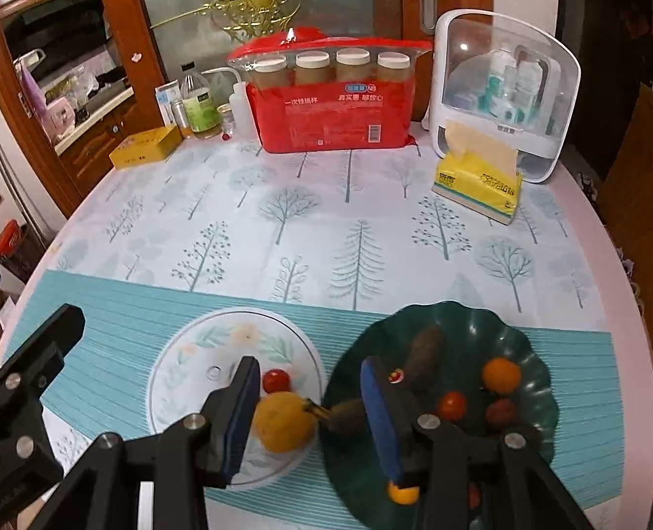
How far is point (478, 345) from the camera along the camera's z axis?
0.917ft

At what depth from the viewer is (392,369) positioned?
0.272 meters

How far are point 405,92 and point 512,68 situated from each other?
0.722 ft

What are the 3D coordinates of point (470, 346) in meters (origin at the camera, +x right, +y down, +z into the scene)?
(0.153, 0.082, 0.281)

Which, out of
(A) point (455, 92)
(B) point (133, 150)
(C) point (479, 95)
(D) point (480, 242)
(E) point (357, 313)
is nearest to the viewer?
(E) point (357, 313)

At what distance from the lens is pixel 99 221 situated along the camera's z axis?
1.585 ft

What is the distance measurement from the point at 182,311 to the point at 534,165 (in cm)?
63.7

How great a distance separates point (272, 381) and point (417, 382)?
13.3 cm

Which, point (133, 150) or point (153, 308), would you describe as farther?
point (133, 150)

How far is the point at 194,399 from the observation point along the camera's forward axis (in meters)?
0.271

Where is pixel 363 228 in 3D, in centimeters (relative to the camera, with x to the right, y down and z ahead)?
(5.1, -5.1, 40.9)

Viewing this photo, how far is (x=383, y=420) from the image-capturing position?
83 millimetres

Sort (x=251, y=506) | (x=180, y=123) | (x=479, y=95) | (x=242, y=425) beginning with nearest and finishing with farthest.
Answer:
(x=242, y=425)
(x=251, y=506)
(x=479, y=95)
(x=180, y=123)

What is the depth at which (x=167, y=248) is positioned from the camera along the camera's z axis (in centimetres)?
41.1

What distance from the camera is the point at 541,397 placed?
22.5cm

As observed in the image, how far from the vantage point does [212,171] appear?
536mm

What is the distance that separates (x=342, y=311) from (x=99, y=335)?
335mm

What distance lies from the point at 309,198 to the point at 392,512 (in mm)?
420

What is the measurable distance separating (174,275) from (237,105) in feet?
1.290

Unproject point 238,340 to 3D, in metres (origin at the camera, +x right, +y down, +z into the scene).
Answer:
(-0.097, 0.083, 0.313)

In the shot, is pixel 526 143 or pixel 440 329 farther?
pixel 526 143

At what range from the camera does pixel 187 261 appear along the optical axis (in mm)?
392

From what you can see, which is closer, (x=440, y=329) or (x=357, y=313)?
(x=440, y=329)
